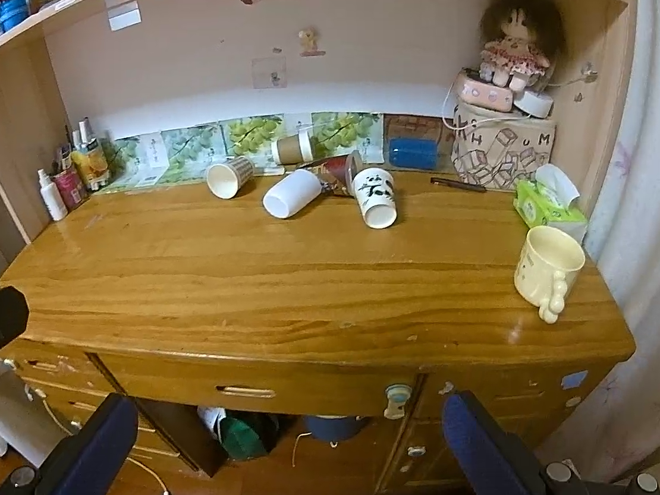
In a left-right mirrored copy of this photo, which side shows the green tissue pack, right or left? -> Left.
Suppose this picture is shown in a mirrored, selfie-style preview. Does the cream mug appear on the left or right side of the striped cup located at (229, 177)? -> Left.
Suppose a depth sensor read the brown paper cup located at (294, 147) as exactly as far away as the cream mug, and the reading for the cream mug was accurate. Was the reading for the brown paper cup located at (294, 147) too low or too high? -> Too low.
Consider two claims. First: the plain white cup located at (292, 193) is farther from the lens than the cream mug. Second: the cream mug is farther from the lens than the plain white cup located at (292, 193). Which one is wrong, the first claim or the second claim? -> The second claim.
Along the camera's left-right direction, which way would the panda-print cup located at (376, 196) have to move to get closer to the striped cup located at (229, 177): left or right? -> Left.
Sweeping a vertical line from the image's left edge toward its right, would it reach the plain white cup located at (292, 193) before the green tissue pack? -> Yes.
